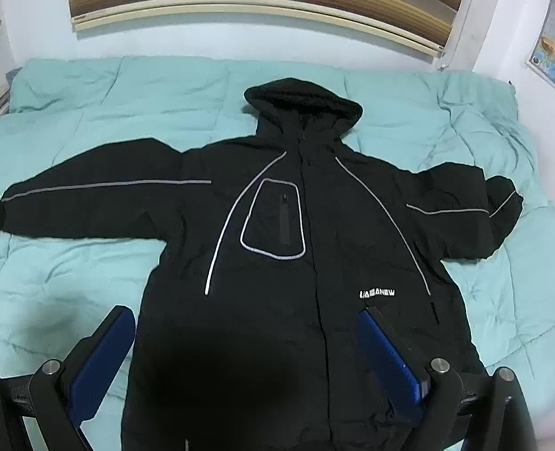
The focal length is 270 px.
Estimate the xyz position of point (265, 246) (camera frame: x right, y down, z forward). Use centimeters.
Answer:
(-1.8, 3.3, 42.4)

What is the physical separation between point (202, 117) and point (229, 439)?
0.650m

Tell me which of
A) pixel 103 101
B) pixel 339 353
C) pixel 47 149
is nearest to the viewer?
pixel 339 353

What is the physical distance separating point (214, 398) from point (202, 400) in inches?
0.58

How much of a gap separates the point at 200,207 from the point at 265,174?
0.152m

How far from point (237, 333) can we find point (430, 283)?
1.159 ft

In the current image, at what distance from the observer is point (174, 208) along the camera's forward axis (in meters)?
0.411

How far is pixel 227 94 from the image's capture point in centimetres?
68.8

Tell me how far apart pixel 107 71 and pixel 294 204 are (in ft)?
2.398

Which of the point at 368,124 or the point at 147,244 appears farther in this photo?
the point at 368,124

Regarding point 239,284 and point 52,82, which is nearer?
point 239,284

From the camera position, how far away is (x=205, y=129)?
23.21 inches

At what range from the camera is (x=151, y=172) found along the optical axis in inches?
17.42

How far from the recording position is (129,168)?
0.431 meters

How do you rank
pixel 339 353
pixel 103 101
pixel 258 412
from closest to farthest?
pixel 258 412 → pixel 339 353 → pixel 103 101

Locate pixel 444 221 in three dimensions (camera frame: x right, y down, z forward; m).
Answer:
(0.349, -0.010, 0.490)

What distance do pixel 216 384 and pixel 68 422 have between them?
0.904ft

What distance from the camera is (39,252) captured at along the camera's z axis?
33.0 centimetres

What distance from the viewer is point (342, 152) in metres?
0.601

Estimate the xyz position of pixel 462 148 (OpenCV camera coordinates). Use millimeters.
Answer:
(549, -225, 641)

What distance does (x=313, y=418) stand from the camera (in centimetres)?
27.4

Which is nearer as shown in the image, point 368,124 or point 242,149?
point 242,149

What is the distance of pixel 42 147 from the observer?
0.462 meters
